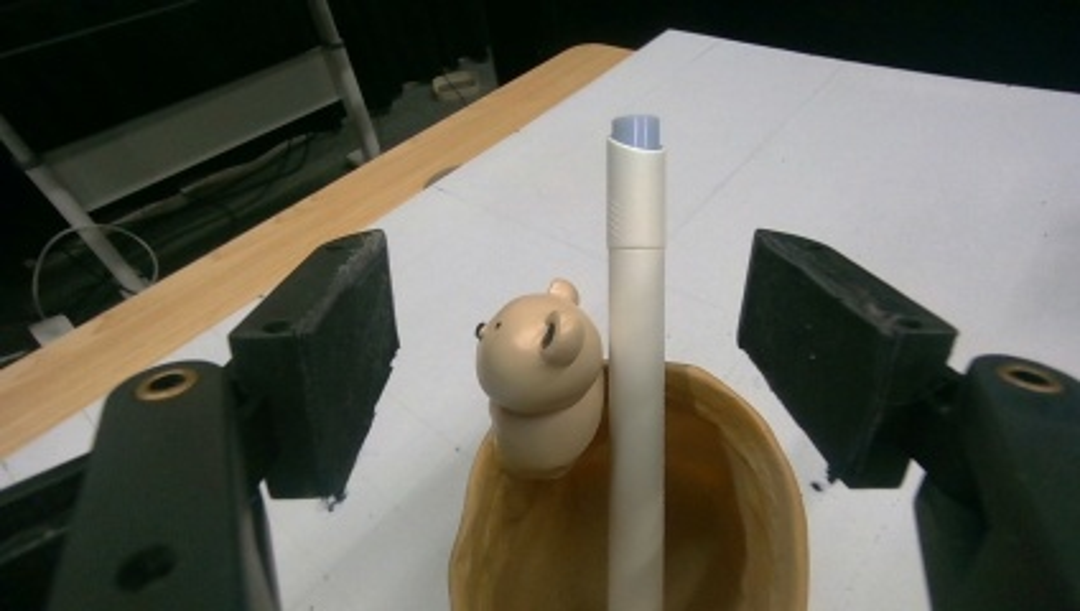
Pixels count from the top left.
**Relative to the photo, should the white tube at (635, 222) be pushed down or up so it arrives at the figurine?**
down

**Is the figurine small enough across to fit between gripper fingers set to 3.4 centimetres?**
yes

